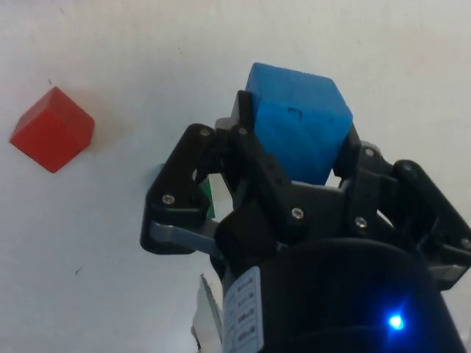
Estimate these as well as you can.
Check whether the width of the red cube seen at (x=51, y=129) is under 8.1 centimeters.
yes
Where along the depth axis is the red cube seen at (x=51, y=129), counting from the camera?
39.6 centimeters
